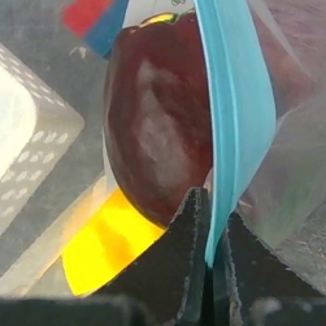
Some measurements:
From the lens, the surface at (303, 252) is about 33 centimetres away.
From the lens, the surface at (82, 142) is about 38 centimetres away.
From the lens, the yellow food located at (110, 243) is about 25 centimetres away.
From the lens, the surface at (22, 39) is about 39 centimetres away.
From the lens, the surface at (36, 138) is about 30 centimetres away.
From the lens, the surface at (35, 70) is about 39 centimetres away.
